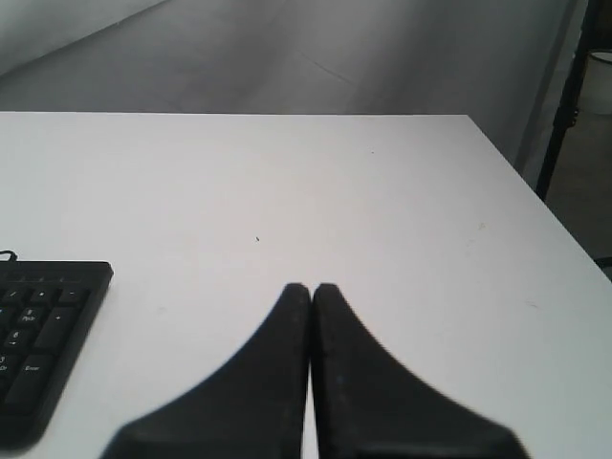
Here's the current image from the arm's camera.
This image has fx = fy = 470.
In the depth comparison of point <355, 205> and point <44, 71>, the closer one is point <355, 205>.
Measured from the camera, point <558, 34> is 89 centimetres away.
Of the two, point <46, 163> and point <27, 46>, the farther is point <27, 46>.
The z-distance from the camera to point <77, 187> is 50 centimetres.
